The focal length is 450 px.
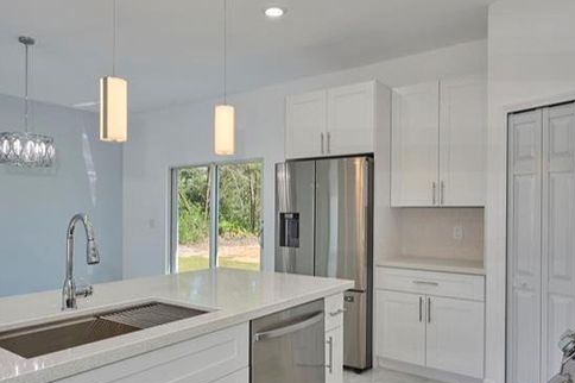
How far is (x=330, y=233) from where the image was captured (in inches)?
153

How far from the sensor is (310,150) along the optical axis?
13.7 feet

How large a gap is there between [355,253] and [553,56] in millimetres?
1911

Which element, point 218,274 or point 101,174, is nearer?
point 218,274

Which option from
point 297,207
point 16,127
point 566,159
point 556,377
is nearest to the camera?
point 556,377

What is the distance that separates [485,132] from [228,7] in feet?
7.01

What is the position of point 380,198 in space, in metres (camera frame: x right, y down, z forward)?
(0.78, 0.07, 3.84)

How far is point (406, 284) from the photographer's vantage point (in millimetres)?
3637

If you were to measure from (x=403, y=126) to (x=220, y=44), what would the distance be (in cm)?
173

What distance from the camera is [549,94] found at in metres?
2.91

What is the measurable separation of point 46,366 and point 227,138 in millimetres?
1702

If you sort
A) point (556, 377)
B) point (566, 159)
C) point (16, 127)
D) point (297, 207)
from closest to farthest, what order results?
point (556, 377) → point (566, 159) → point (297, 207) → point (16, 127)

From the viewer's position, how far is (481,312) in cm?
325

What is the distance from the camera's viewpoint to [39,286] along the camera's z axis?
5.58 meters

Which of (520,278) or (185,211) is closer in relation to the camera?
(520,278)

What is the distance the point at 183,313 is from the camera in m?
1.88

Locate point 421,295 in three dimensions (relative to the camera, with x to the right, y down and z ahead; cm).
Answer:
(105, 83, 355)

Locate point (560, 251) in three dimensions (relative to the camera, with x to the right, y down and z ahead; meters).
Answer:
(1.66, 0.38, 2.82)

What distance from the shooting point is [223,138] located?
260 centimetres

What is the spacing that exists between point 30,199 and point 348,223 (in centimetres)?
409

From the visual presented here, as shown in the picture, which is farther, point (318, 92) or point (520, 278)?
point (318, 92)

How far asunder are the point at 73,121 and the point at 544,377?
5916 millimetres

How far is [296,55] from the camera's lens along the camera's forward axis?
4.23m
